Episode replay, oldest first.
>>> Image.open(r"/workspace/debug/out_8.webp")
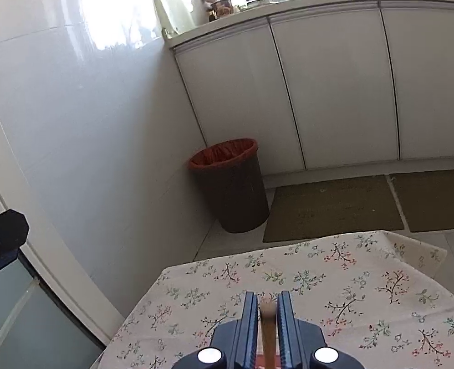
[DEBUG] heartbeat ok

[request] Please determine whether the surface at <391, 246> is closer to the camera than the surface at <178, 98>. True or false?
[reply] True.
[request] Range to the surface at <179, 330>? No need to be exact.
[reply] 42 centimeters.
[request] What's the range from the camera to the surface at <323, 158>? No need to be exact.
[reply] 111 centimeters.
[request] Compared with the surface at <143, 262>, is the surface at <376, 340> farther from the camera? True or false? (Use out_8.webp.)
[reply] False.
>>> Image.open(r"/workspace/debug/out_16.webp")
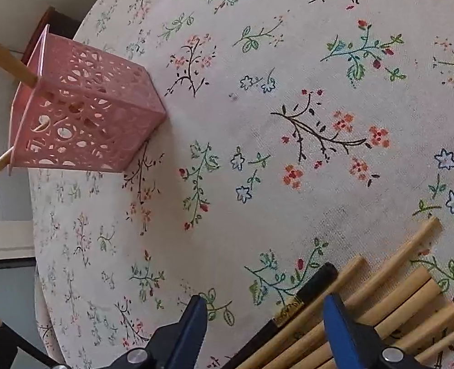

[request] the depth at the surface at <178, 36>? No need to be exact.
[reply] 21 centimeters.
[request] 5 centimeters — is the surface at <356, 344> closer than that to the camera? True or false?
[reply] False.
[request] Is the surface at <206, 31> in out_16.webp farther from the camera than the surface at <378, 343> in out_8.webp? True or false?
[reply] False.
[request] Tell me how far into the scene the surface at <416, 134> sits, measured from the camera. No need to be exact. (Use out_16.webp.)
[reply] 10 centimeters.
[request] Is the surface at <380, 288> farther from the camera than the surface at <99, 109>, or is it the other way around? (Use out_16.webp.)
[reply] The surface at <99, 109>.
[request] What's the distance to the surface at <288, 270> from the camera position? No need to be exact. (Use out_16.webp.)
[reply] 13 centimeters.
